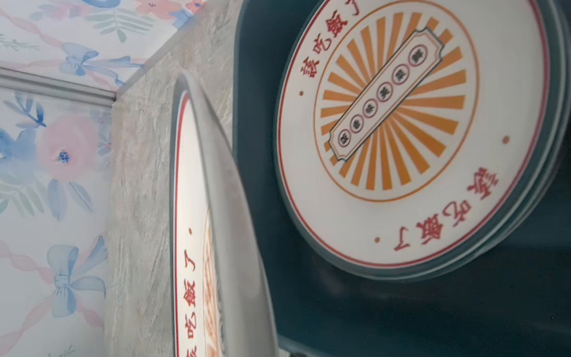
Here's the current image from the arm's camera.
If I'm looking through this camera, how far away is the stacked sunburst plate seen at (412, 101)? [inches] Roughly is fine. Answer in a sentence. The stacked sunburst plate seen at (412, 101) appears at a camera distance of 8 inches.
From where this photo was taken, how far away is point (89, 324)? [inches] Roughly is fine. Answer in a sentence. The range from the camera to point (89, 324) is 30 inches.
Depth comparison between point (251, 30) and point (80, 4): which is farther? Answer in a sentence. Of point (251, 30) and point (80, 4), the camera is farther from point (80, 4).
What is the true 3D distance from the stacked sunburst plate seen at (412, 101) to point (89, 324)? [inches] Roughly is fine. Answer in a sentence. distance from the stacked sunburst plate seen at (412, 101) to point (89, 324) is roughly 32 inches
From point (411, 40), how far is point (275, 195)? [inches] Roughly is fine. Answer in a sentence. Point (275, 195) lies at a distance from point (411, 40) of about 5 inches.
depth of point (448, 253)
[inches] Roughly is fine. Answer in a sentence. Point (448, 253) is at a depth of 7 inches.
Checking: how far is point (205, 16) from my camera right now? [inches] Roughly is fine. Answer in a sentence. Measured from the camera, point (205, 16) is 19 inches away.
Checking: how far is point (411, 40) from my camera right now? [inches] Roughly is fine. Answer in a sentence. Along the camera's viewing axis, point (411, 40) is 8 inches out.
